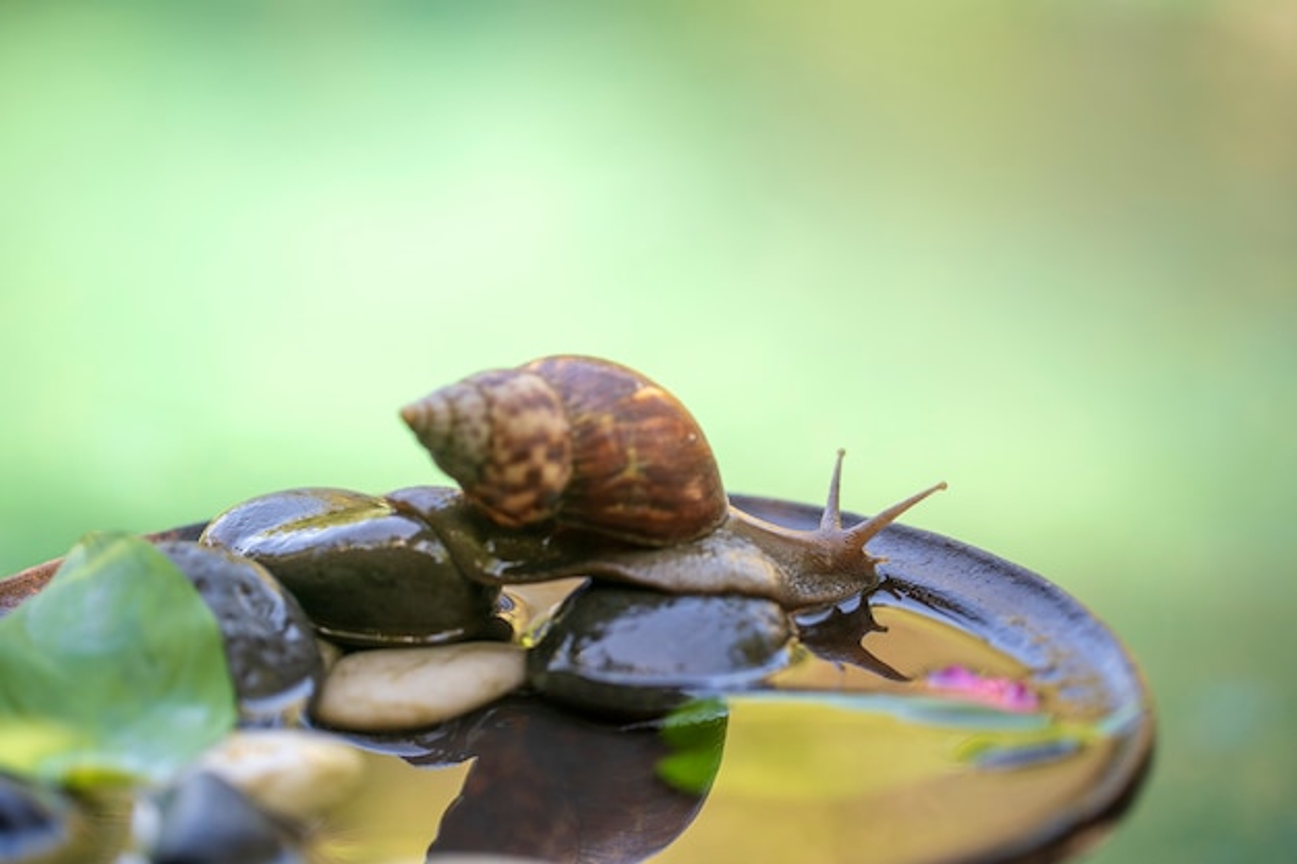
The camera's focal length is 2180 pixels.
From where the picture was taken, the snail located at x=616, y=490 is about 41.0 cm away.
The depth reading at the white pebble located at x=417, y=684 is 38.7 cm.
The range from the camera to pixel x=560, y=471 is 40.7 cm.
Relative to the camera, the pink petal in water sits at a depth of 38.7 cm.
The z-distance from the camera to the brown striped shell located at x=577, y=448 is 41.0 cm.
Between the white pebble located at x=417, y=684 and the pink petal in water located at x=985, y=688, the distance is 10.1 cm.
